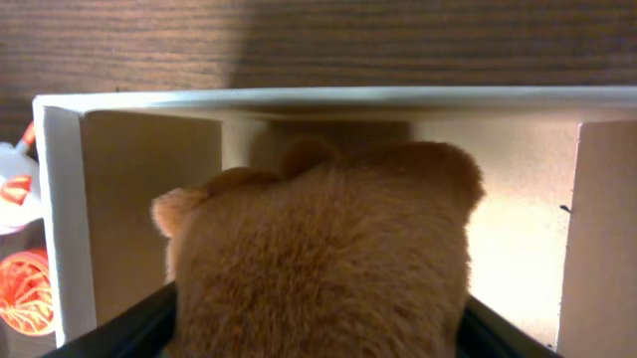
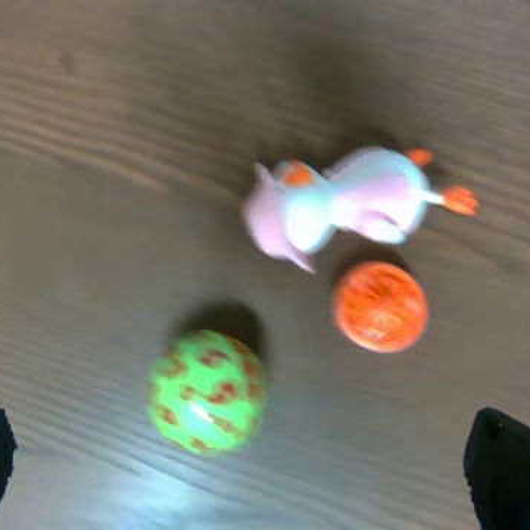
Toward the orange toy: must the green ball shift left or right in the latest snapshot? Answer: Right
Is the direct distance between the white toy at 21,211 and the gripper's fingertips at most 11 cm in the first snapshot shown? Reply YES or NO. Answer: NO
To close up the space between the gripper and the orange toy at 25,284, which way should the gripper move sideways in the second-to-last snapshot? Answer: Left
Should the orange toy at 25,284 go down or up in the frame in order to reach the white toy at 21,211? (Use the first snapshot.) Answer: Up
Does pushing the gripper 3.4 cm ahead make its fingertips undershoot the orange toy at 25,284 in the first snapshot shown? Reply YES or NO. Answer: YES
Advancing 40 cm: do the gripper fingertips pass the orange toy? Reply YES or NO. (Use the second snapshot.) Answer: YES
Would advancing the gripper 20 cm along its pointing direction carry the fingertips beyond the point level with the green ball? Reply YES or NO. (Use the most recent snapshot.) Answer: YES
